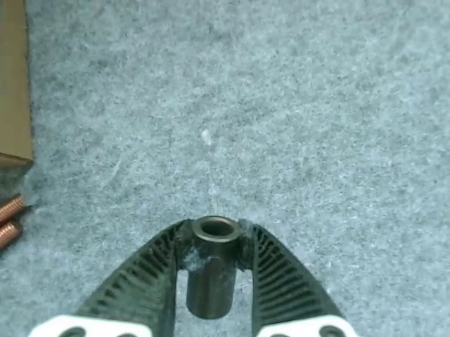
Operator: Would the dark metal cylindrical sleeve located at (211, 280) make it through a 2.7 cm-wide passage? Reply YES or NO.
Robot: YES
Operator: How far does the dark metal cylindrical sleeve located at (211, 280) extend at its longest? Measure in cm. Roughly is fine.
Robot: 4 cm
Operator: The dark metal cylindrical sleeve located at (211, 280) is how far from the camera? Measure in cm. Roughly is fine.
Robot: 11 cm
